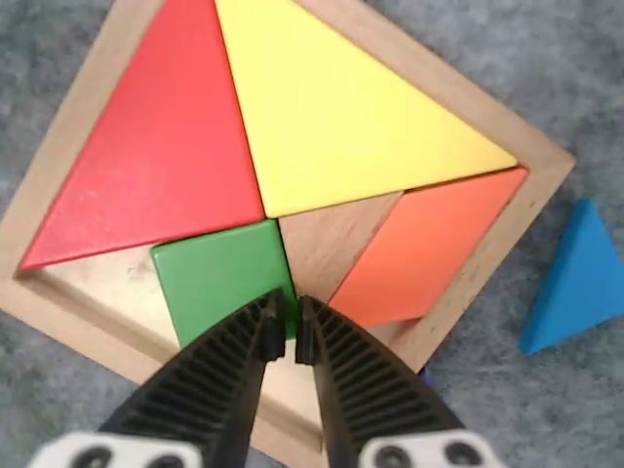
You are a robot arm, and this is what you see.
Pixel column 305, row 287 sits 125 mm from the camera.
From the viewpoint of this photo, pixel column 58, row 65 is 120 mm away.
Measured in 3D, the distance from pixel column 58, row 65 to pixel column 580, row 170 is 149 mm.
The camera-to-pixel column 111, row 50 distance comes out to 111 mm.
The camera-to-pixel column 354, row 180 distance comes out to 119 mm.
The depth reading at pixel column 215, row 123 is 114 mm.
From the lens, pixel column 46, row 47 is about 119 mm away.
